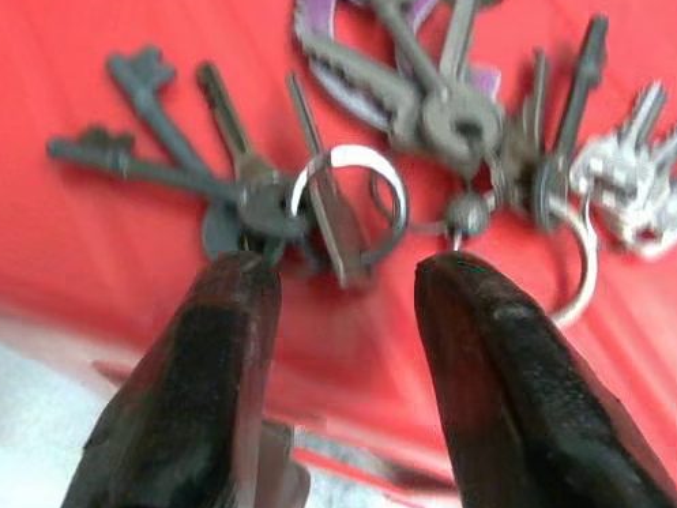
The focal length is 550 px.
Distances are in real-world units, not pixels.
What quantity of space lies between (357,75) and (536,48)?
51mm

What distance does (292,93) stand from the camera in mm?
127

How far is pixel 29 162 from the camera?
12.2 cm

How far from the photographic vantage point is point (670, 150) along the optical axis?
132 millimetres

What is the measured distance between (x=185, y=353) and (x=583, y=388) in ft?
0.148

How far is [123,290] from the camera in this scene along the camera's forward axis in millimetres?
117

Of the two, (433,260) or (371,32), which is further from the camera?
(371,32)

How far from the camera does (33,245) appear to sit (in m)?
0.117

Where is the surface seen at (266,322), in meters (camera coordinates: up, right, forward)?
(-0.011, -0.011, 0.087)

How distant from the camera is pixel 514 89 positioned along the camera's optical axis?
140mm

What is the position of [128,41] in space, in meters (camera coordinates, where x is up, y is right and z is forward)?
(0.052, -0.052, 0.133)

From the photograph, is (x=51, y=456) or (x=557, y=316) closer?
(x=557, y=316)

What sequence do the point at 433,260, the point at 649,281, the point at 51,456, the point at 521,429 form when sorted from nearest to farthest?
1. the point at 521,429
2. the point at 433,260
3. the point at 649,281
4. the point at 51,456

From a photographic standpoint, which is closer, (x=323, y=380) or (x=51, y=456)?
(x=323, y=380)

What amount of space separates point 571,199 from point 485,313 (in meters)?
0.069

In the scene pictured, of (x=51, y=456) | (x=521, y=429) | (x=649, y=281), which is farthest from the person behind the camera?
(x=51, y=456)

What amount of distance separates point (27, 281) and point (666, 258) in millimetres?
145

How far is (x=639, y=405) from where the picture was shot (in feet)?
0.399

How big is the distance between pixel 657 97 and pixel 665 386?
7.1 cm

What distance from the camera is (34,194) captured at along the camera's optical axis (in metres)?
0.120

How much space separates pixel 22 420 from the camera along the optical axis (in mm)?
519

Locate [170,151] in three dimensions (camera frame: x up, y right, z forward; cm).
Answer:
(2.3, -3.8, 12.2)

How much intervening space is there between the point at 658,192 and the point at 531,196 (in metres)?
0.033
